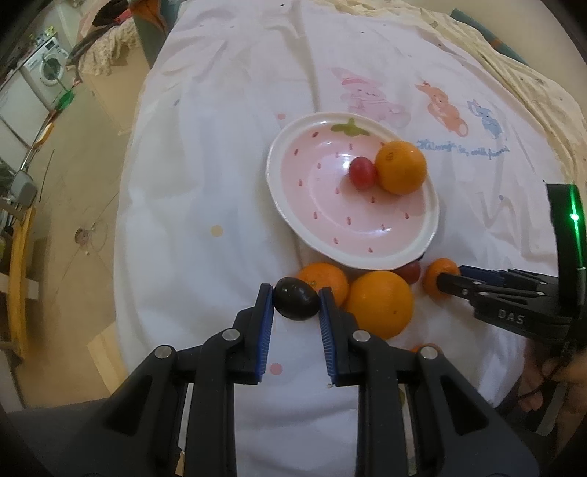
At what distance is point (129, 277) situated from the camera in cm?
16.6

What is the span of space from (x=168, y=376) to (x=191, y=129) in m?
0.23

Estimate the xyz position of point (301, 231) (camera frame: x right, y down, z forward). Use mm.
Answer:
(5, -3, 189)

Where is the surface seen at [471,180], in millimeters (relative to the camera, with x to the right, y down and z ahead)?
(264, -83, 256)

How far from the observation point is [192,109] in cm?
21.7

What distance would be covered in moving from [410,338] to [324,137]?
0.24 metres

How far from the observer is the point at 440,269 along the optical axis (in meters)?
0.19

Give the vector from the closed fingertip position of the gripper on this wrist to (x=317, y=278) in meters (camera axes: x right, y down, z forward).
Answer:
(0.017, -0.002, 0.042)

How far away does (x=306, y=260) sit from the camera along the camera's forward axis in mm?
203

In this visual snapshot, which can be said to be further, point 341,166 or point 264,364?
point 341,166

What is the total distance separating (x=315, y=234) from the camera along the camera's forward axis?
0.664 feet

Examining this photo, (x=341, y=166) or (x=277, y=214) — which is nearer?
(x=277, y=214)

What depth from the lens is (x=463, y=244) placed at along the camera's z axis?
0.22 meters

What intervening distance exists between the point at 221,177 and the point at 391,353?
19.9cm

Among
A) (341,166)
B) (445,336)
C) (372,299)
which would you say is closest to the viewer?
(372,299)

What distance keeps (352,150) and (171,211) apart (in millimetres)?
217

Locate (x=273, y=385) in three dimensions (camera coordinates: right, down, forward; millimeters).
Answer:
(-17, 119, 151)

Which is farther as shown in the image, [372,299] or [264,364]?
[372,299]

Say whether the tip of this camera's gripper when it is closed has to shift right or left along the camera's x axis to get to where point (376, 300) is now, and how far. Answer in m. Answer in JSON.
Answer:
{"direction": "right", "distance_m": 0.062}

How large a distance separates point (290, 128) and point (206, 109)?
10.8cm

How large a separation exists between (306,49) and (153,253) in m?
0.41

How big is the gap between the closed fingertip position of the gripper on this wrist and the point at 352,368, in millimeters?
69

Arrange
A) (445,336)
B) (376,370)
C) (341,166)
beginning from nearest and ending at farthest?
(376,370), (445,336), (341,166)

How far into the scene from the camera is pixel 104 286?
614mm

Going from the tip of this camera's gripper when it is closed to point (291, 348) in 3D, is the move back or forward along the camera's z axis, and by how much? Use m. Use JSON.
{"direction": "forward", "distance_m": 0.040}

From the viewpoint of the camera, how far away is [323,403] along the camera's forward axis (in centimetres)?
14.8

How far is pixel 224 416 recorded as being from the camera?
42 mm
